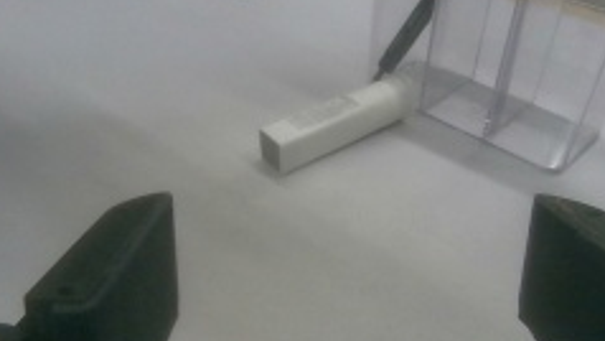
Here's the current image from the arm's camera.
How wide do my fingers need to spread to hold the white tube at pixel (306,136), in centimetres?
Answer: 2.5 cm
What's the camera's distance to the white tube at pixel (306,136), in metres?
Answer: 0.270 m
